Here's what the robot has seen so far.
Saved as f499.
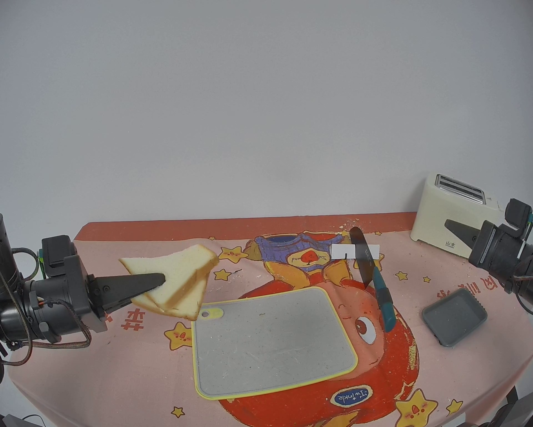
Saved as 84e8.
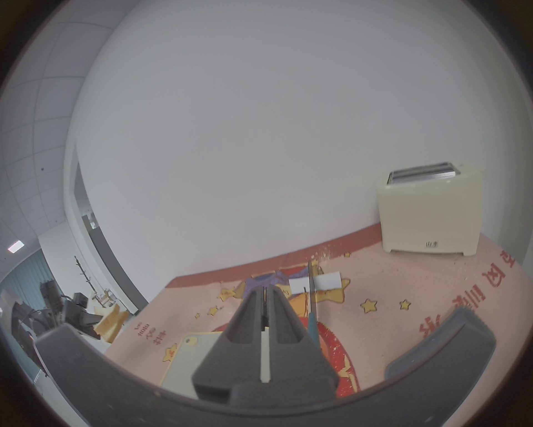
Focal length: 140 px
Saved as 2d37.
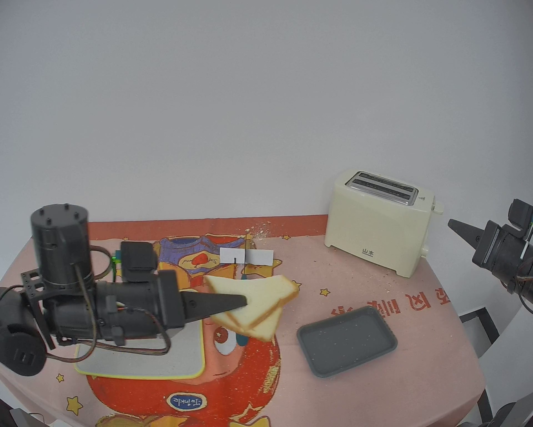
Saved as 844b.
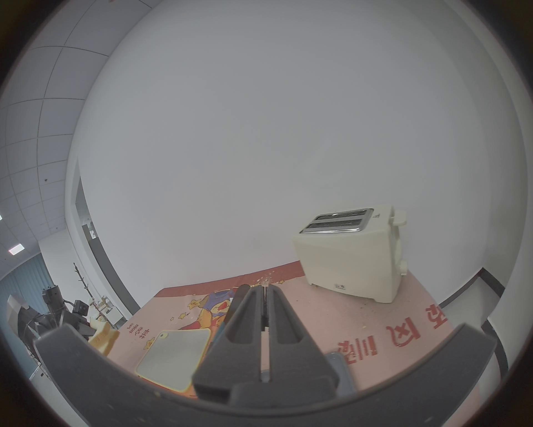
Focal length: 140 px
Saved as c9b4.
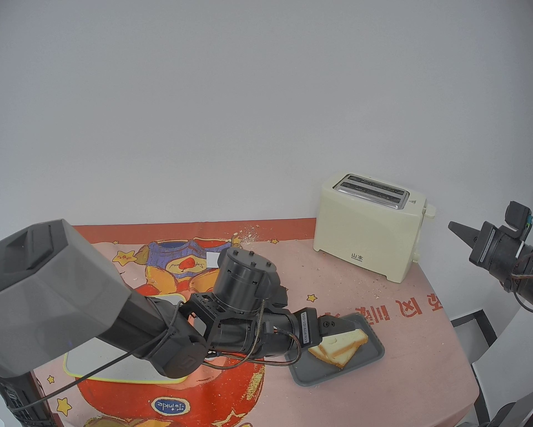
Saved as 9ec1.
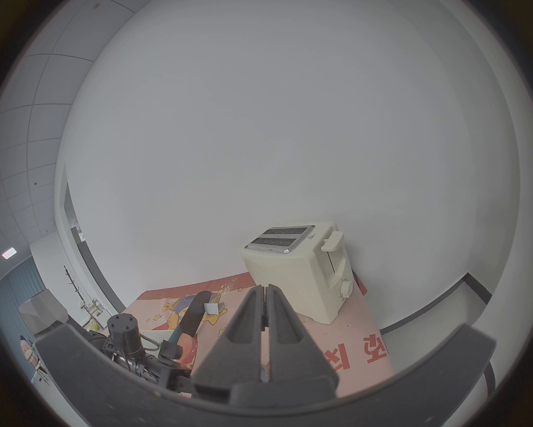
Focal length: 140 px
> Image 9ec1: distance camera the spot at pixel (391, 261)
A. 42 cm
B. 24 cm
A.
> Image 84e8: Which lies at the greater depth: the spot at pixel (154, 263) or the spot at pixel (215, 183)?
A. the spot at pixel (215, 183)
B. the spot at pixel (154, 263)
B.
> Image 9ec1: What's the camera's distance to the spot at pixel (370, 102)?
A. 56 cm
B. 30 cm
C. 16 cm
B.
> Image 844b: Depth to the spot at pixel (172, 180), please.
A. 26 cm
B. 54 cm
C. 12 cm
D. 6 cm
B.
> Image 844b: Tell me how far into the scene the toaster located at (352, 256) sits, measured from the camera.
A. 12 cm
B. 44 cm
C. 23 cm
C.
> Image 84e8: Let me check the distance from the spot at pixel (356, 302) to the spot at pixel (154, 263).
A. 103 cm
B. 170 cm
A.
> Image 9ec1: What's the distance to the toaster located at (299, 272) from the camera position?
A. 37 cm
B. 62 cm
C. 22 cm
C.
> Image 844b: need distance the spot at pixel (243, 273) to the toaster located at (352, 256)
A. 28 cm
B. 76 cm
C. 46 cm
C.
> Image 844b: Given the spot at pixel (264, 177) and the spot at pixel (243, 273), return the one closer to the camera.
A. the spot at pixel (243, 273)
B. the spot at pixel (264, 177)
B.
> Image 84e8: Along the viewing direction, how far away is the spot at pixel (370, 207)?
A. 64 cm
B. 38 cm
B.
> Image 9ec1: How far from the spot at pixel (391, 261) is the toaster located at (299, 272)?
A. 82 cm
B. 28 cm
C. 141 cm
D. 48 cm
D.
